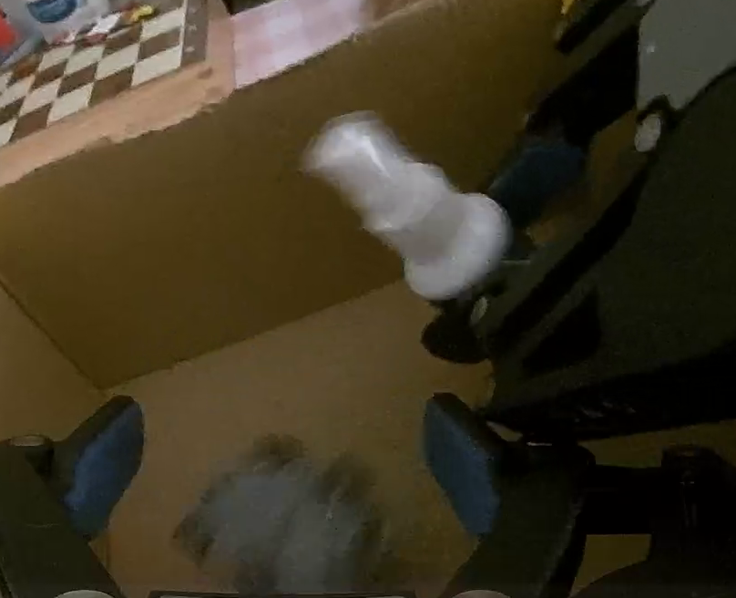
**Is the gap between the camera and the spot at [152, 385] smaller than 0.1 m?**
no

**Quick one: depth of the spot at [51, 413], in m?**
0.231 m

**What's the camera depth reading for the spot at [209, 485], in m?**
0.245 m

